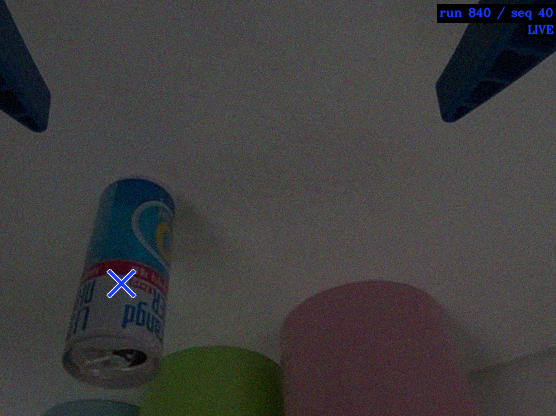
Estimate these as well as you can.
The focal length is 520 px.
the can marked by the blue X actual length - 0.135 m
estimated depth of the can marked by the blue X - 0.286 m
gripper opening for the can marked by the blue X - 0.050 m
